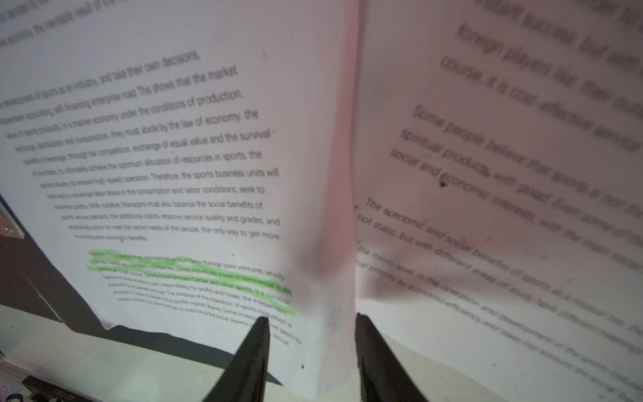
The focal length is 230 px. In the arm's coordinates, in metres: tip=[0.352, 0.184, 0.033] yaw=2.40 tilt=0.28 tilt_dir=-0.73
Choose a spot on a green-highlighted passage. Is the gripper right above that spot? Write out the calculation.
Green-highlighted passage: at (124, 263)
Where the gripper would land: (316, 296)
Gap right in the image ≈ -0.124 m
Gap up in the image ≈ -0.009 m, after correcting for the viewing angle (in raw pixels, the point is above the landing spot)
Image right, in the arm's axes = (cos(yaw), sin(yaw)) = (cos(2.40), sin(2.40)) = (-0.737, 0.675)
Image up, in the arm's axes = (-sin(yaw), cos(yaw)) = (-0.675, -0.737)
Move = gap right · image right + gap up · image up = -0.124 · (-0.737, 0.675) + (-0.009) · (-0.675, -0.737) = (0.097, -0.077) m
Goal = tip + move = (0.352, 0.184) + (0.097, -0.077) = (0.449, 0.107) m
Distance to move = √(0.097² + (-0.077)²) = 0.124 m
Lined up (within 0.02 m)? 0.124 ≥ 0.02, so no
